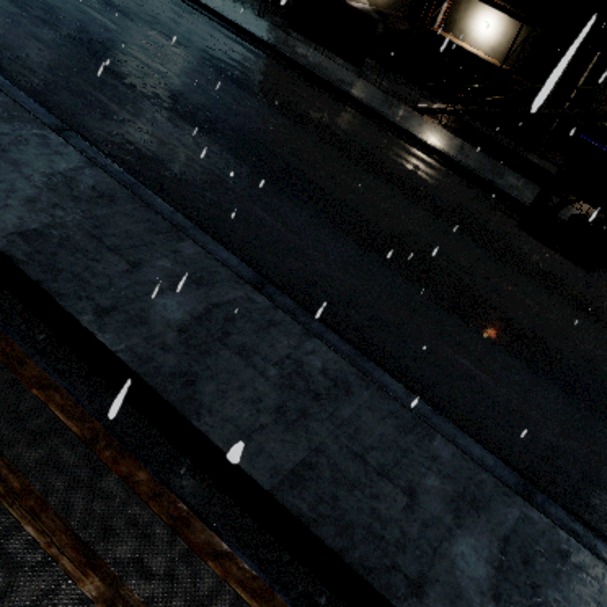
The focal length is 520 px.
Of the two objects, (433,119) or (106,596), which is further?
(433,119)

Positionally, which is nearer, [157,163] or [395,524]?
[395,524]

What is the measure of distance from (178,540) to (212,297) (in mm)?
4454

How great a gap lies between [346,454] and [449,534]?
1.53 m

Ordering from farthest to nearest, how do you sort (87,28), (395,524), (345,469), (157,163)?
1. (87,28)
2. (157,163)
3. (345,469)
4. (395,524)

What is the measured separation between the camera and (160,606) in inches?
138

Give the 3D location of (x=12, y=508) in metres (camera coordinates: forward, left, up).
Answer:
(3.73, 1.92, -1.38)

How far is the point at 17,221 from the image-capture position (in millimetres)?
7905

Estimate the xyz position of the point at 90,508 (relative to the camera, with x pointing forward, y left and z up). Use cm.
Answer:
(388, 148, -146)

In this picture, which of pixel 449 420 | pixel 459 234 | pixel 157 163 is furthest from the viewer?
pixel 459 234

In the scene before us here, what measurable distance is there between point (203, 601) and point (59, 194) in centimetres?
701

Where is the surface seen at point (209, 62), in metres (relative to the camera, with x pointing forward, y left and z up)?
(17.15, 2.81, 7.53)

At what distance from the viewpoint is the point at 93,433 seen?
433 centimetres

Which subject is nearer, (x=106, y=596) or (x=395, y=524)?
(x=106, y=596)

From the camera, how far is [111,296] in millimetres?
7305

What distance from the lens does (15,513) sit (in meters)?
3.71

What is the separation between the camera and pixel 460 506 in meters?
6.25

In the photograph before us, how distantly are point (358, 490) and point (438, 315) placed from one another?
4890 mm

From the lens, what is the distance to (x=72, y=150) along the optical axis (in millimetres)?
9847

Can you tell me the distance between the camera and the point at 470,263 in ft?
40.4

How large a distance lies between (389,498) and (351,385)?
1.76 m

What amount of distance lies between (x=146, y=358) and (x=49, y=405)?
224cm

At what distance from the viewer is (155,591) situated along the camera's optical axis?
140 inches
